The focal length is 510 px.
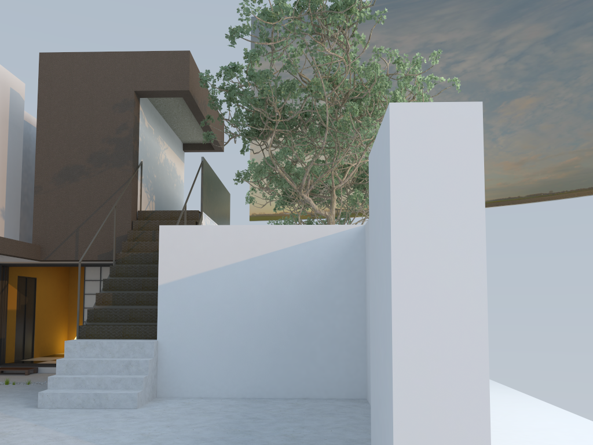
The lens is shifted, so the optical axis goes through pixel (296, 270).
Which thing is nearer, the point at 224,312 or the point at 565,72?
the point at 224,312

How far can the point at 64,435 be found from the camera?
466cm

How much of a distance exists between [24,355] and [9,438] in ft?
22.0

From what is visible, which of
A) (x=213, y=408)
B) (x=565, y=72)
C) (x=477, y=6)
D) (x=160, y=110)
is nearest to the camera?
(x=213, y=408)

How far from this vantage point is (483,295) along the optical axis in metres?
2.61

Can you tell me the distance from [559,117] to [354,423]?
16035 mm

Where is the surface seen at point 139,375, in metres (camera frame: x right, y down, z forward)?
(-1.91, 1.28, 6.22)

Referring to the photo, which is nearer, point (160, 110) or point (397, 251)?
point (397, 251)

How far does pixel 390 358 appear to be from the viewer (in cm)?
266

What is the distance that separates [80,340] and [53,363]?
373 centimetres

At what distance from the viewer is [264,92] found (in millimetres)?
7610

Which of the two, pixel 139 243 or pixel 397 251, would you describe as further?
pixel 139 243

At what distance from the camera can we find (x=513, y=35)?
18267 millimetres

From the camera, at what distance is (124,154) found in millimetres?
9053

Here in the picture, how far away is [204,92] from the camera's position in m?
10.4

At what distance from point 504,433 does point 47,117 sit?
30.6ft

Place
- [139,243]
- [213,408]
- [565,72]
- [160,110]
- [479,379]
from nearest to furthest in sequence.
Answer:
[479,379], [213,408], [139,243], [160,110], [565,72]

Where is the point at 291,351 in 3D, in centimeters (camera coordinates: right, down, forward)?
(-6, 104, 661)

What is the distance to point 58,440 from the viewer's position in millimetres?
4479

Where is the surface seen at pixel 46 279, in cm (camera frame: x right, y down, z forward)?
(-556, 19, 1136)

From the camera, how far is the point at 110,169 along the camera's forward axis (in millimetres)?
9038

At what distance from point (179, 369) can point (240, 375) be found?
2.61 ft

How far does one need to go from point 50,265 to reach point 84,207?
155 centimetres
